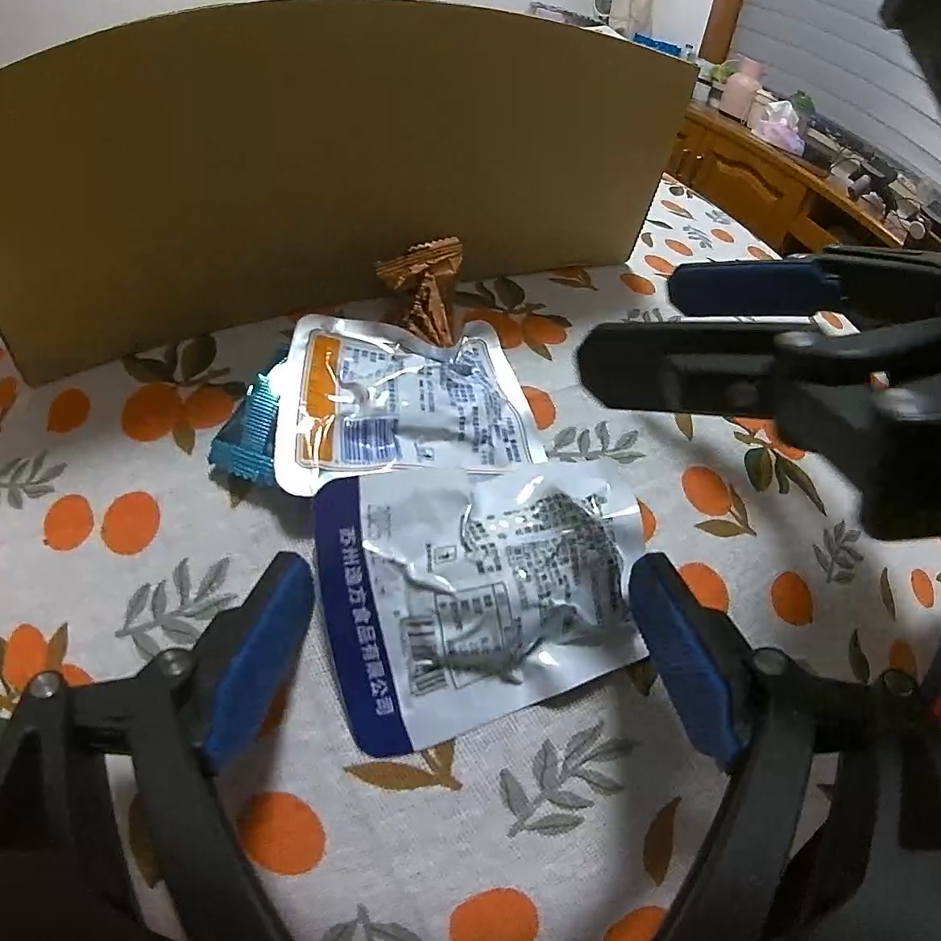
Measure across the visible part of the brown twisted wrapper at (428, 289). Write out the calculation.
True size ≈ 2.8 cm
Edges: (386, 286), (454, 292)
Apparent size = √((454 − 386)² + (292 − 286)²) = 68 px
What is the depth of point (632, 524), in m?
0.124
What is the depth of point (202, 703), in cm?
6.2
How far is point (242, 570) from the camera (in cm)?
11.9
